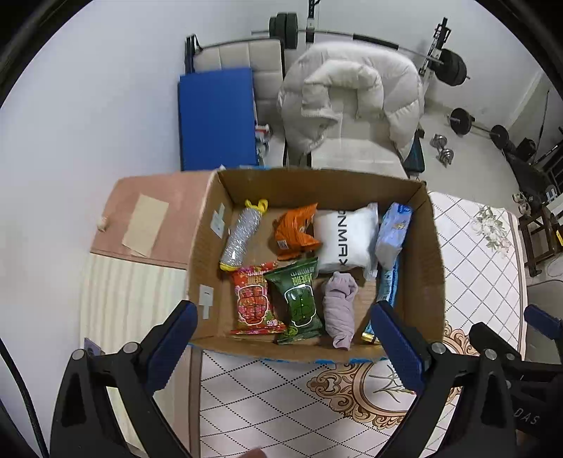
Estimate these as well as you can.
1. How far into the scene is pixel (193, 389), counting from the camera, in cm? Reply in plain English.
The range from the camera to pixel (193, 389) is 29.0 centimeters.
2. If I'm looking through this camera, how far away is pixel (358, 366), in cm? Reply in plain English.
Pixel (358, 366) has a depth from the camera of 29.6 centimeters.
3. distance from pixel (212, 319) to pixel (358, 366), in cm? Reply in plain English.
The Euclidean distance from pixel (212, 319) to pixel (358, 366) measures 24.9 centimeters.
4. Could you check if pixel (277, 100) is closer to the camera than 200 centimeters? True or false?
true
